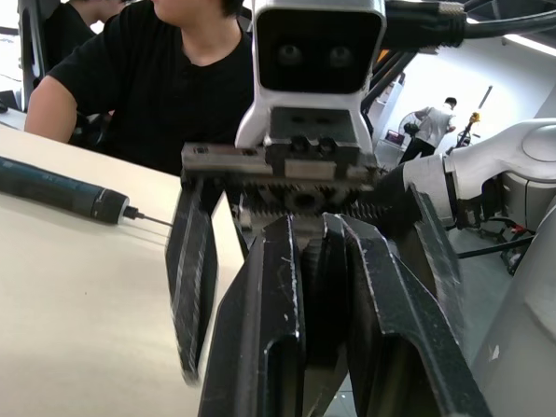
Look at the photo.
**What depth would a depth sensor at the camera report for the spot at pixel 293,52? (in metres) Tell me briefly.**
Roughly 0.126 meters.

**The spot at pixel 320,299 nearer to the lens than the screwdriver at 50,188?**
yes

**What is the depth value of the spot at pixel 187,8? (in metres) Tell me briefly.**
Around 0.755 meters.

